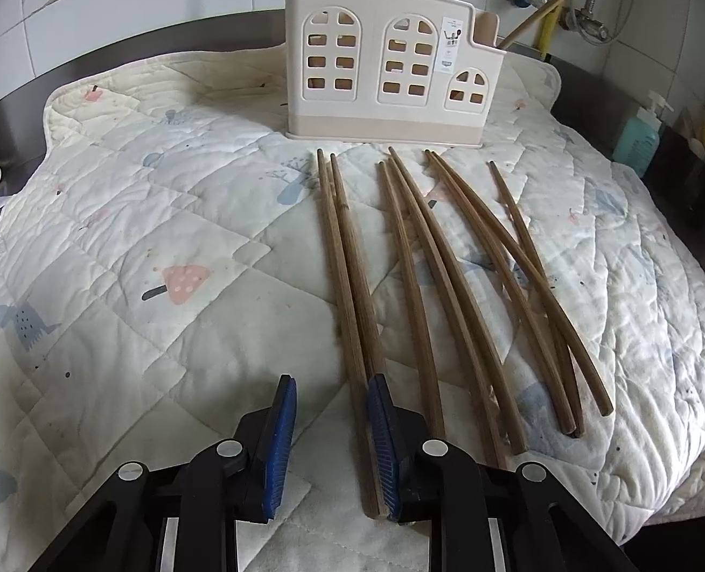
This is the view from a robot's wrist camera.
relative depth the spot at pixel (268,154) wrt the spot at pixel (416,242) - 6 cm.
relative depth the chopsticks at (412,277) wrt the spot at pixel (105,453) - 7 cm.
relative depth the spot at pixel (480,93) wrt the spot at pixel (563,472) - 14 cm.
